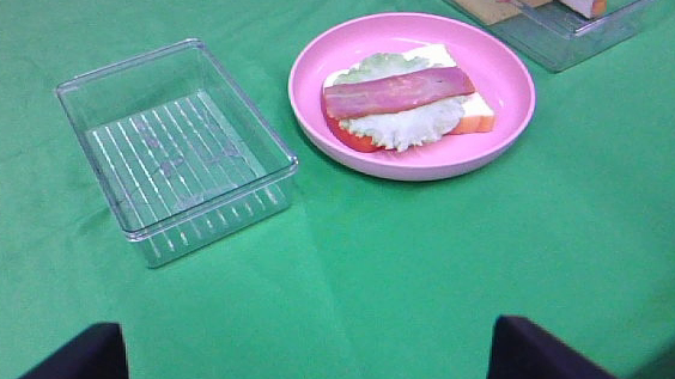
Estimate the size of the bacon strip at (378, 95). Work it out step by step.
Physical size ≈ 12.7 cm
Edges: (326, 105), (470, 80)
Apparent size = √((470 − 326)² + (105 − 80)²) = 146 px
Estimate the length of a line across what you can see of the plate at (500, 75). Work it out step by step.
Physical size ≈ 20.6 cm
Edges: (290, 96), (534, 96)
Apparent size = 534 − 290 = 244 px
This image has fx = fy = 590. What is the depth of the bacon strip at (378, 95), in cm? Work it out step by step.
Distance = focal length × physical size ÷ apparent size = 590 × 12.7 ÷ 146 = 51.3 cm
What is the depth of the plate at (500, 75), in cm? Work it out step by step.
Distance = focal length × physical size ÷ apparent size = 590 × 20.6 ÷ 244 = 49.8 cm
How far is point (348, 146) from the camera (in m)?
0.502
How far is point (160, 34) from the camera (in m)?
0.626
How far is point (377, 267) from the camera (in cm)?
42.7
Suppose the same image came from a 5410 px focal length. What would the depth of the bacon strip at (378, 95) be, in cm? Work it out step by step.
Distance = focal length × physical size ÷ apparent size = 5410 × 12.7 ÷ 146 = 470.6 cm
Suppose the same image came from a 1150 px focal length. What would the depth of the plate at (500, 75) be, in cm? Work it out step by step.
Distance = focal length × physical size ÷ apparent size = 1150 × 20.6 ÷ 244 = 97.1 cm
